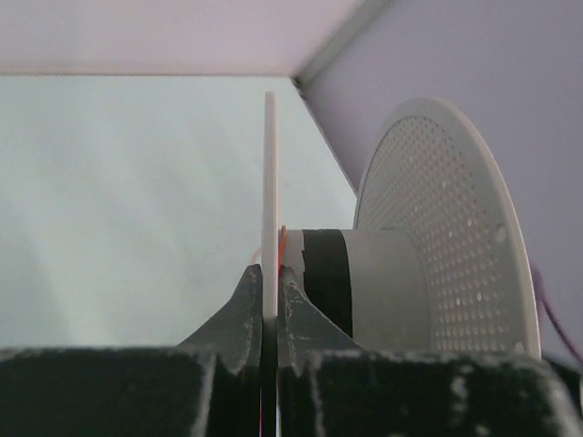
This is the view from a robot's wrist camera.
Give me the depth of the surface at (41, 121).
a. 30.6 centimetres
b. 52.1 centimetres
b
